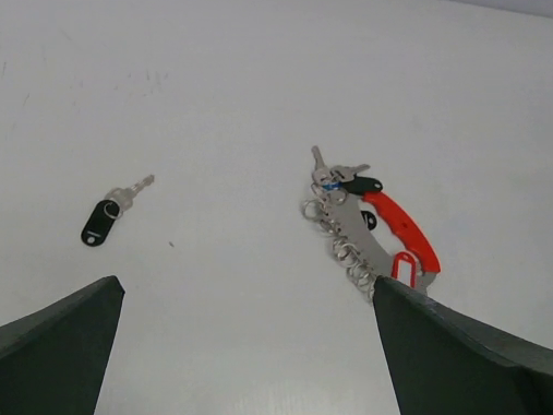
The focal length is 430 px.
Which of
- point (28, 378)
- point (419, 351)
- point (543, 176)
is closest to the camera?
point (28, 378)

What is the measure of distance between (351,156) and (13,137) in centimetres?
34.5

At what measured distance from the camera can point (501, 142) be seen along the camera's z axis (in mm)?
558

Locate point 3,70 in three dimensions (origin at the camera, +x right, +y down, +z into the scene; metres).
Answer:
(-0.278, -0.140, 0.427)

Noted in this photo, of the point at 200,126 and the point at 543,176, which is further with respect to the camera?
the point at 543,176

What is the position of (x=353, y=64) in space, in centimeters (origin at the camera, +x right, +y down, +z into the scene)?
(9.7, -17.8, 55.6)

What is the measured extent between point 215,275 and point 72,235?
0.131 metres

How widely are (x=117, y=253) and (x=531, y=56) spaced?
2.118ft

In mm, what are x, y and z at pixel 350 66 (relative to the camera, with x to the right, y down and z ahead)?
(92, -176, 554)

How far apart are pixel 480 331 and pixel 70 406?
0.100 metres

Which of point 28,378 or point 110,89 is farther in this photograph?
point 110,89

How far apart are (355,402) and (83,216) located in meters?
0.289

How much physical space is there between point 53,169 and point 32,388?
1.154ft

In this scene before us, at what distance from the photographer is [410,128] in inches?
20.85

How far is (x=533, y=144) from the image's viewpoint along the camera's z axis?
0.571 meters

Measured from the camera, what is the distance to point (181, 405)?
12.77 inches

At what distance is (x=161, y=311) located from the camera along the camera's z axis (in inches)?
13.96

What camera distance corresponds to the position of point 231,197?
42.3 cm

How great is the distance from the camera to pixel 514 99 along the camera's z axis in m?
0.604

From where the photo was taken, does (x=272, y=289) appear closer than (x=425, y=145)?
Yes

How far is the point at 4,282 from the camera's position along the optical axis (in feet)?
1.095

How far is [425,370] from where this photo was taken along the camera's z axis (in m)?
0.106

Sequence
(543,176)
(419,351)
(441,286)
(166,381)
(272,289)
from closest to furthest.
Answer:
(419,351), (166,381), (272,289), (441,286), (543,176)
